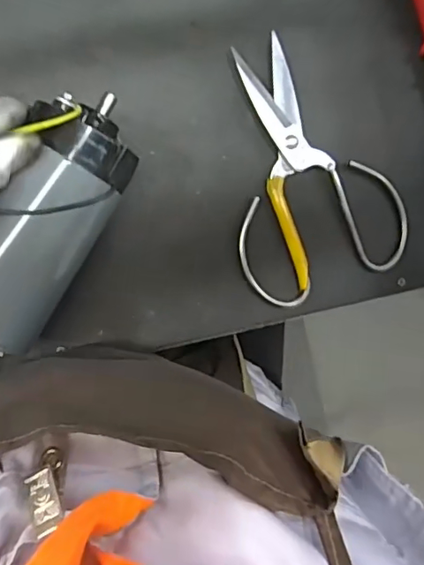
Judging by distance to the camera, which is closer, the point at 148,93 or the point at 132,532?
the point at 132,532

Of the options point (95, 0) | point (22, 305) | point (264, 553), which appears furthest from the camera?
point (95, 0)

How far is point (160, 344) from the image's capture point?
404 mm

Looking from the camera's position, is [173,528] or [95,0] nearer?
[173,528]

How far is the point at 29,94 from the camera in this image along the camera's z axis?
377 mm

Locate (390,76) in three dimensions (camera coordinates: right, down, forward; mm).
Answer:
(141, -164, 414)

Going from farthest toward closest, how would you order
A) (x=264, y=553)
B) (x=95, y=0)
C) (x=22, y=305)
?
(x=95, y=0), (x=22, y=305), (x=264, y=553)

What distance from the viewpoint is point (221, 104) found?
0.401 metres

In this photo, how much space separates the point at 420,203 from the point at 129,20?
26.7 centimetres

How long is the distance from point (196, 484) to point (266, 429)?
0.153 feet

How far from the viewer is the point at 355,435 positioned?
122.9 cm

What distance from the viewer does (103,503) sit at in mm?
193

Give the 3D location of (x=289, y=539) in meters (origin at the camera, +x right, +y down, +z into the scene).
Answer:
(0.030, 0.100, 0.213)

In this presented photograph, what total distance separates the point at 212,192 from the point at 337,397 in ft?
3.108

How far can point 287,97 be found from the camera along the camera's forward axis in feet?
1.308

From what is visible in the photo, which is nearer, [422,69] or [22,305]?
[22,305]

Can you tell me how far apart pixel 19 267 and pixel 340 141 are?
25.8 cm

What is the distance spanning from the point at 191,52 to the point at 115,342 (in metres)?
0.230

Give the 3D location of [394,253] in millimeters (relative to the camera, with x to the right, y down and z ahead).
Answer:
(145, -24, 428)

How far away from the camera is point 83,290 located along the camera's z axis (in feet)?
1.300

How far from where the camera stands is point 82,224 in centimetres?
34.2

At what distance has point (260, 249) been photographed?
41.3 centimetres
